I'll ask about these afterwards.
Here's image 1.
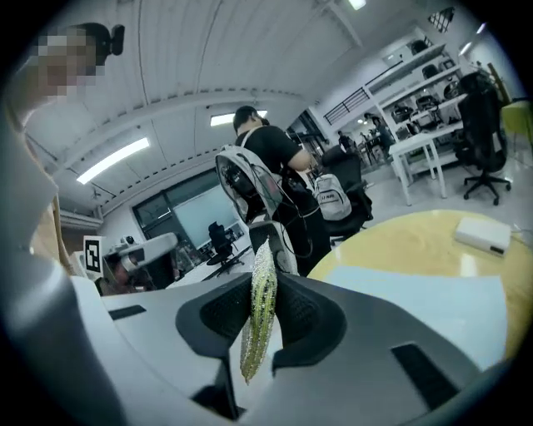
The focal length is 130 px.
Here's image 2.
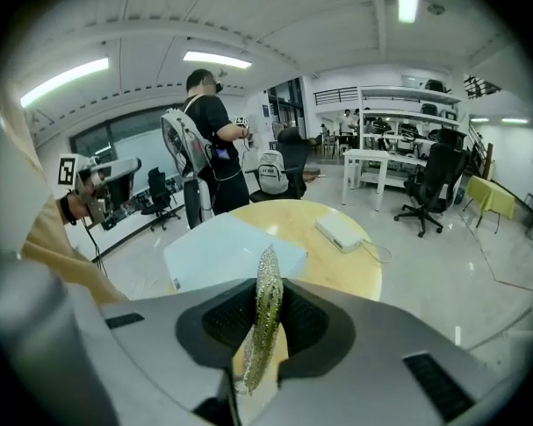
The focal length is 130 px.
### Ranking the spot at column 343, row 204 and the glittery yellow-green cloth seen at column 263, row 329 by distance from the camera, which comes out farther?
the spot at column 343, row 204

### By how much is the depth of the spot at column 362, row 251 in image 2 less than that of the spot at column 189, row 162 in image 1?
2.94 metres

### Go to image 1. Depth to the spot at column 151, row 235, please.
2.77 metres

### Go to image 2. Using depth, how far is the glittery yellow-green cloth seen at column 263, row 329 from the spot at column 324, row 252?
0.30 metres

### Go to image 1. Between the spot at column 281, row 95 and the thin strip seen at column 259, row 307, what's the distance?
3.56 metres

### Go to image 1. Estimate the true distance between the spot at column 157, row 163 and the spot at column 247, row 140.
3.14 metres

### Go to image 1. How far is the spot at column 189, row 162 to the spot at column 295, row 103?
3.47 metres

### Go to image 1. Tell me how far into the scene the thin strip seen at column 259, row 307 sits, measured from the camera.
0.09 metres

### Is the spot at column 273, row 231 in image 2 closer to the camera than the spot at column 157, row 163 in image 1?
yes

